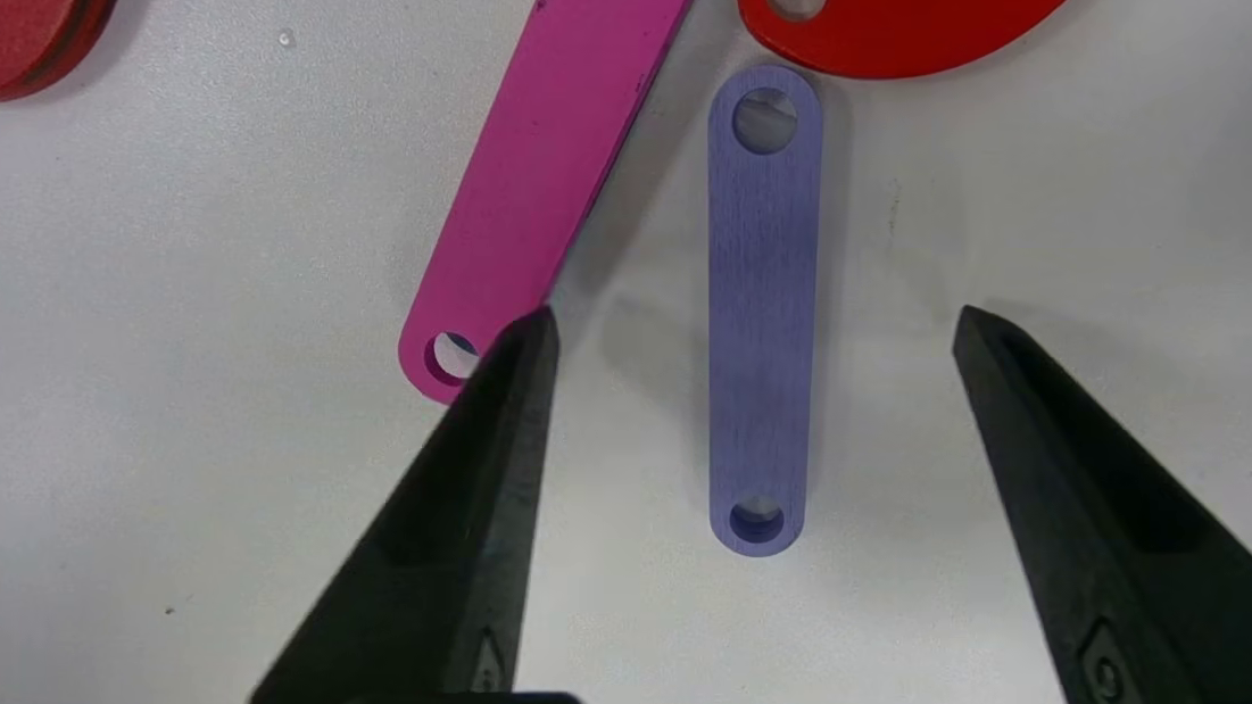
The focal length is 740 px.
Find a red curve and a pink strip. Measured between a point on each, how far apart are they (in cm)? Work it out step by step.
Red curve: at (919, 1), depth ≈ 10.7 cm
Pink strip: at (544, 162), depth ≈ 11.7 cm
Difference across the image ≈ 6.1 cm
Depth difference = 11.7 − 10.7 = 1.0 cm
Distance = √(difference across the image² + depth difference²) = √(6.1² + 1.0²) = 6.2 cm
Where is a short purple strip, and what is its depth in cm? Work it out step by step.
Pixel: (759, 309)
Edges: (765, 64), (765, 556)
Apparent size = 556 − 64 = 492 px
Physical size ≈ 8.9 cm
Distance = focal length × physical size ÷ apparent size = 740 × 8.9 ÷ 492 = 13.4 cm
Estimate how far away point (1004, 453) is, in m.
0.10
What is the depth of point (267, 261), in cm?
13.4
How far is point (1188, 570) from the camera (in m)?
0.07
